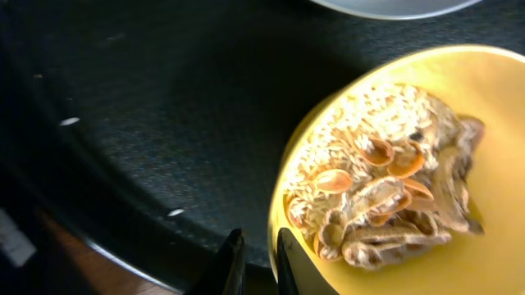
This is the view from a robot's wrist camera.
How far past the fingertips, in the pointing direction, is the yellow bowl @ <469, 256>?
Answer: 0.016 metres
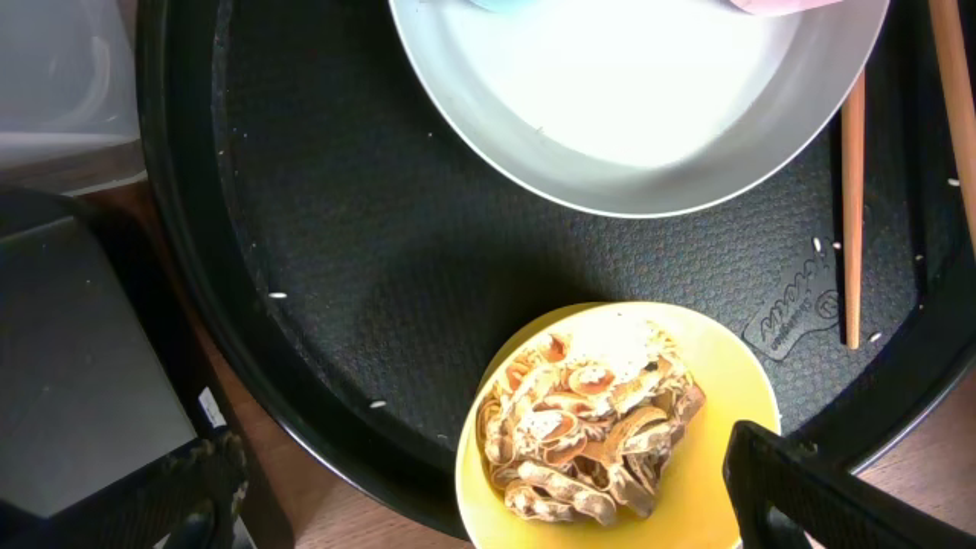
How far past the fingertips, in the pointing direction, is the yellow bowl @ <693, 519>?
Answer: 0.065 metres
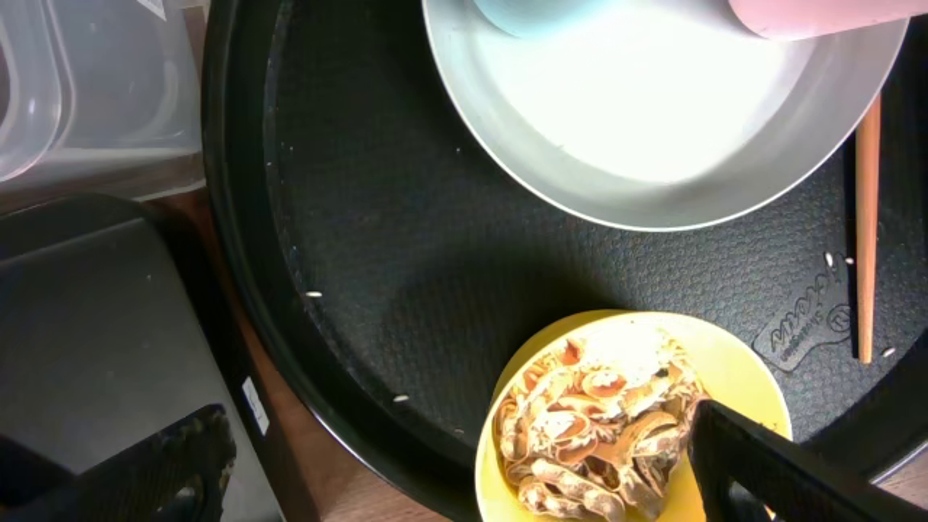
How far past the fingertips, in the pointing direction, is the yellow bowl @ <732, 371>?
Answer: 0.078 metres
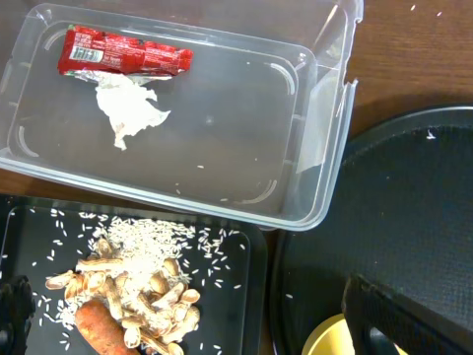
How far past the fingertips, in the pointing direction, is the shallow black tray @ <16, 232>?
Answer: 0.200 metres
